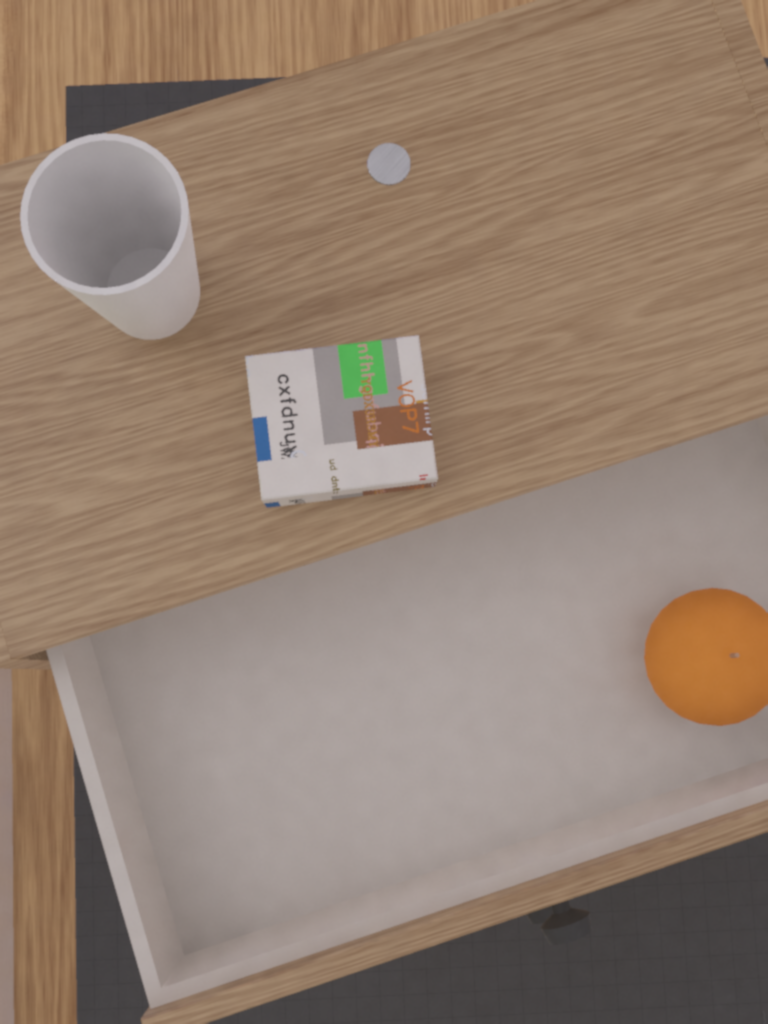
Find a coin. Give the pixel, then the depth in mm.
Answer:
[388, 164], 658 mm

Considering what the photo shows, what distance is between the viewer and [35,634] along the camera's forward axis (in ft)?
2.058

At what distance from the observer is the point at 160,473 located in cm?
63.8

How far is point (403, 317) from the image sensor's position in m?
0.649

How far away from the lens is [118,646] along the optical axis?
2.415 feet

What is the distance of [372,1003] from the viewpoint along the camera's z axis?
3.810 feet

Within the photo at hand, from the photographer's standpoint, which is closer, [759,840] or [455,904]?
[455,904]

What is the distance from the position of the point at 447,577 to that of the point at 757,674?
184 mm

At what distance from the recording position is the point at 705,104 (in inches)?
26.17

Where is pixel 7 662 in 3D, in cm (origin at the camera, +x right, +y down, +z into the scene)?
(-19.2, 7.7, 63.7)

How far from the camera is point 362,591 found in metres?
0.741

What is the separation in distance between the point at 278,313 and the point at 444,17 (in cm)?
150.2

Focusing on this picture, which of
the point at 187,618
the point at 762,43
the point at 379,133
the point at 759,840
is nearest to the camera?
the point at 379,133

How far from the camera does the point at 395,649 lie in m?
0.736

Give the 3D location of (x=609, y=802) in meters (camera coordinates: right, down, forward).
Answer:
(0.131, 0.169, 0.725)

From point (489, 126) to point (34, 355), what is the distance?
10.52 inches

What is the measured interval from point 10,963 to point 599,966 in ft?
3.207

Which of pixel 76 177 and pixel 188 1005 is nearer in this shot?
pixel 76 177
